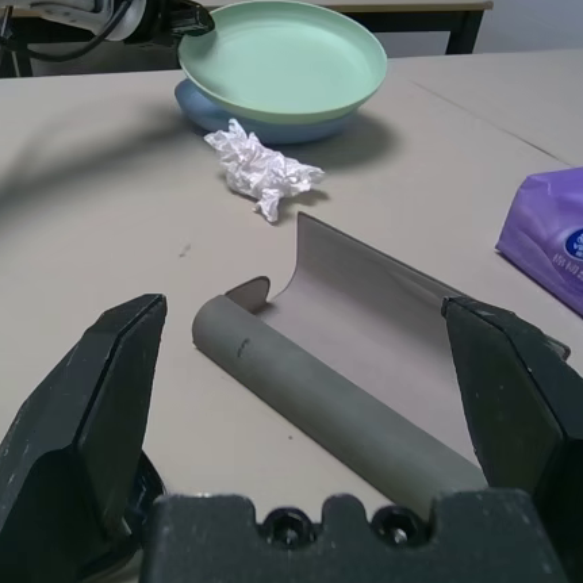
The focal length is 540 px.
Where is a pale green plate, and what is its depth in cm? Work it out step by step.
Position in the image: (277, 61)
Endpoints: (181, 62), (386, 62)
Size in pixels = 386 - 181 = 205 px
Real size: about 18.8 cm
Depth = focal length * real size / size in pixels = 540 * 18.8 / 205 = 49.5 cm
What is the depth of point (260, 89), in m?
0.511
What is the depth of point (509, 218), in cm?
35.9
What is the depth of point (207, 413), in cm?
24.7
